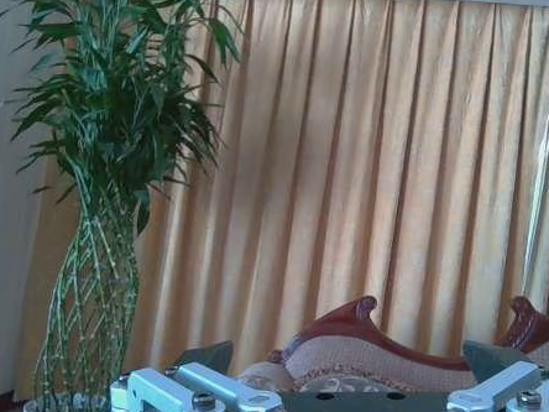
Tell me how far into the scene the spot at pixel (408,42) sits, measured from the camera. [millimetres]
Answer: Close to 2379mm.
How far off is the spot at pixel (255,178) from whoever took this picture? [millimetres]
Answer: It's 2480mm away.
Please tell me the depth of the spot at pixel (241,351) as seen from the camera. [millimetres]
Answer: The depth is 2378mm.
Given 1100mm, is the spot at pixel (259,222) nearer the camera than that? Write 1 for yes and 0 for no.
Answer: 0
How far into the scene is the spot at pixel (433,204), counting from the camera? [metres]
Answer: Close to 2.264m.
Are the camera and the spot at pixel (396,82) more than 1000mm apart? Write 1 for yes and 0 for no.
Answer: 1
